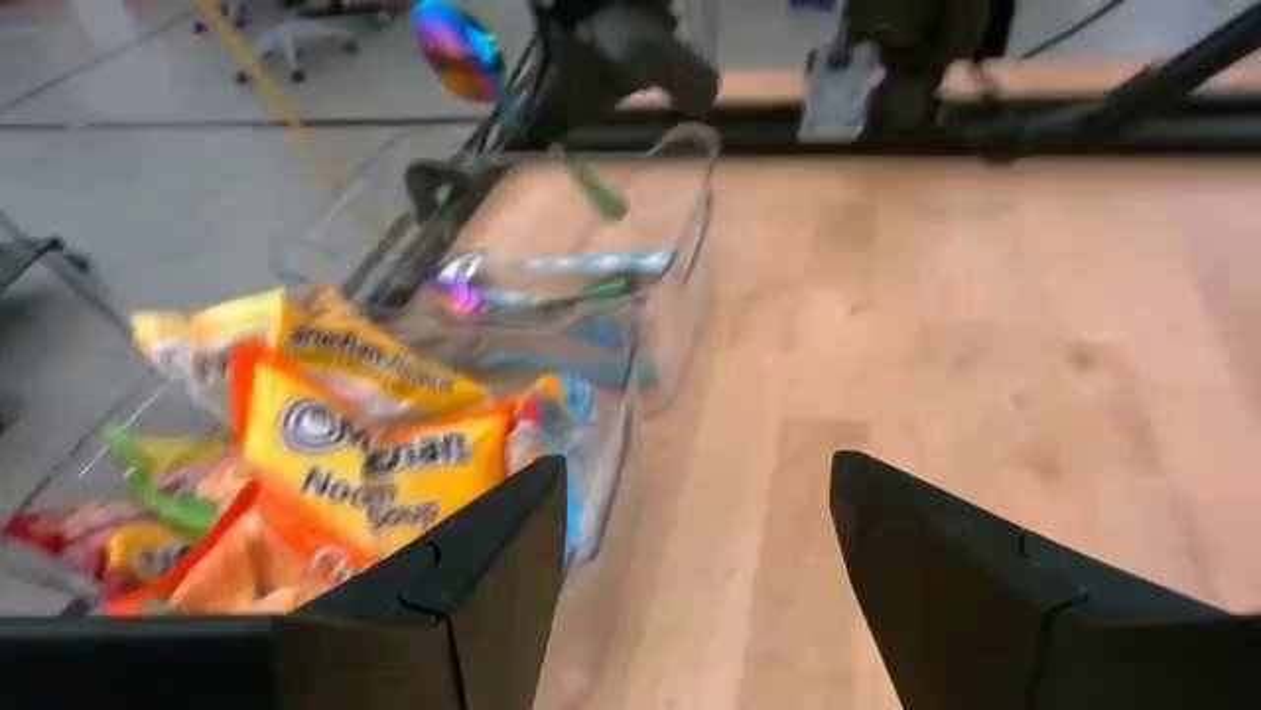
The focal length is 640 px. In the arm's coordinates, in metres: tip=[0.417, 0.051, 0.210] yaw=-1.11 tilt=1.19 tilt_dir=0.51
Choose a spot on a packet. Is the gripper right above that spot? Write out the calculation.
Packet: at (387, 480)
Where the gripper would land: below the picture
Gap right in the picture ≈ -0.116 m
Gap up in the picture ≈ 0.077 m
Picture right, in the arm's axes = (cos(yaw), sin(yaw)) = (cos(-1.11), sin(-1.11)) = (0.445, -0.896)
Picture up, in the arm's axes = (-sin(yaw), cos(yaw)) = (0.896, 0.445)
Move = gap right · picture right + gap up · picture up = -0.116 · (0.445, -0.896) + 0.077 · (0.896, 0.445) = (0.017, 0.138) m
Target = tip + move = (0.417, 0.051) + (0.017, 0.138) = (0.434, 0.189) m
Distance to move = √(0.017² + 0.138²) = 0.139 m
Lined up (within 0.02 m)? 0.139 ≥ 0.02, so no
